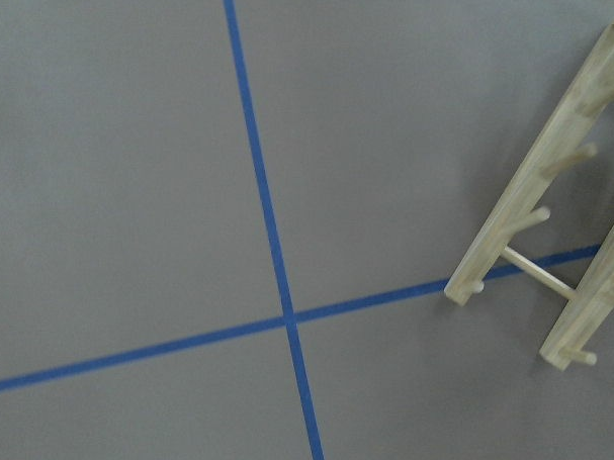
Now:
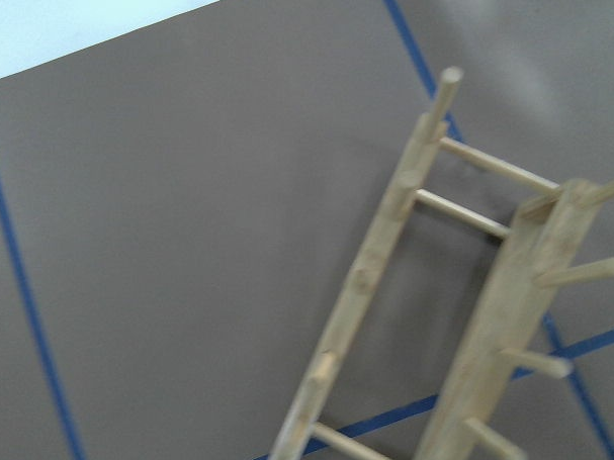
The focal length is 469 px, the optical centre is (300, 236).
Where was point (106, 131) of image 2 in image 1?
out of view
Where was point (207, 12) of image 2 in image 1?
out of view
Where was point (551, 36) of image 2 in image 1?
out of view
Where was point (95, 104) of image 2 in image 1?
out of view
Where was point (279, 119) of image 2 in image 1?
out of view
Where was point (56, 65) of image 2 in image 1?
out of view
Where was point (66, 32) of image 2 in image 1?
out of view
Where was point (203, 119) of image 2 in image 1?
out of view
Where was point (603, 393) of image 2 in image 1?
out of view
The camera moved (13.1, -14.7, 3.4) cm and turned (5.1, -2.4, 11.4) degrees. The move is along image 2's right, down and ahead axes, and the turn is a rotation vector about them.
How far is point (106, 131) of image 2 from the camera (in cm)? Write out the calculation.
Match in image 1: out of view, so can't triangulate
Depth by eye: about 43.8 cm
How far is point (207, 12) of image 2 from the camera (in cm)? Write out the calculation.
Match in image 1: out of view, so can't triangulate
Depth by eye: about 44.5 cm
